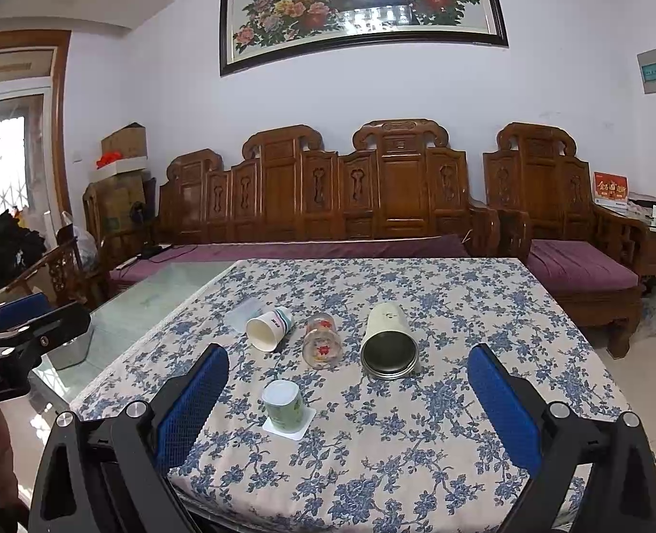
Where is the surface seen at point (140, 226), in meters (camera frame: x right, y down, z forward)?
(-1.355, -0.281, 1.802)

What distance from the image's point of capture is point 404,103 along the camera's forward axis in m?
1.423

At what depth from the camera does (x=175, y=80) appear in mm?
1719

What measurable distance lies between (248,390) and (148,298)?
62.4cm

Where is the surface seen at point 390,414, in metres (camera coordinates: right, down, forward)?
(0.086, 0.210, 0.372)

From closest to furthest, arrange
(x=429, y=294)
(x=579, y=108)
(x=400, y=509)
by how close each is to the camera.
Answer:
(x=400, y=509) < (x=429, y=294) < (x=579, y=108)

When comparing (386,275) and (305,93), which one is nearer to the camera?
(386,275)

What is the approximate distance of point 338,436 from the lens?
347 mm

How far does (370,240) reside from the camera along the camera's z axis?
153.9 cm

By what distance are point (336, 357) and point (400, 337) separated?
0.122 meters

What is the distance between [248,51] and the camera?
1512 mm

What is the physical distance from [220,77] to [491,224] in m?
1.903

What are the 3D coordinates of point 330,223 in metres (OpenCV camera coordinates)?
(0.011, -0.238, 1.639)

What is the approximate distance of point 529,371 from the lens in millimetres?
386

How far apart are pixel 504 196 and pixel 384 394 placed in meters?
1.408

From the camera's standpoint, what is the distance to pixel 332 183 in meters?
1.620

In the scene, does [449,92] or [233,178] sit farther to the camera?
[233,178]

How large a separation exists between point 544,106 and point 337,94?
1.230 m

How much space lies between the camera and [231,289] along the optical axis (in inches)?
33.37

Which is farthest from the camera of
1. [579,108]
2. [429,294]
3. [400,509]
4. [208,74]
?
[208,74]

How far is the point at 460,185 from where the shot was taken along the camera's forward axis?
55.93 inches

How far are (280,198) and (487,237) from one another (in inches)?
46.88

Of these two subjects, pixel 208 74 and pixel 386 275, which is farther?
pixel 208 74
